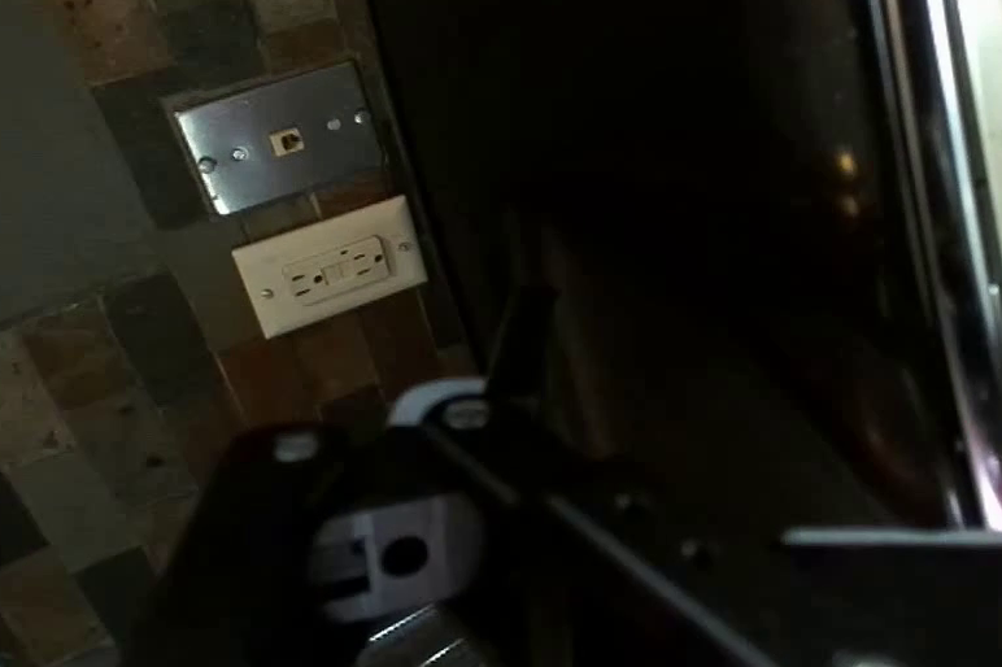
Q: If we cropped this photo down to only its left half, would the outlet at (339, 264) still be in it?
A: yes
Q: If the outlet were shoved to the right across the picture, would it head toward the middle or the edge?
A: the middle
